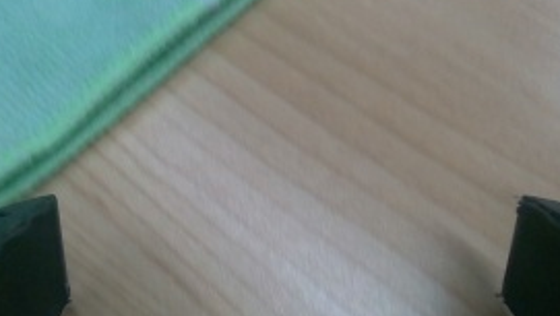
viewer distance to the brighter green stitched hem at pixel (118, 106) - 0.12 metres
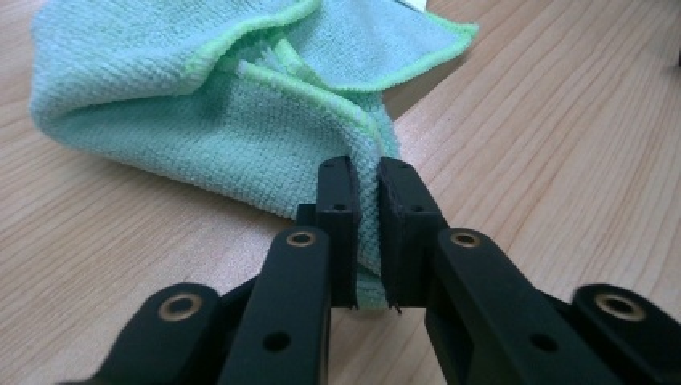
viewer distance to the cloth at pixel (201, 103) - 0.11 metres
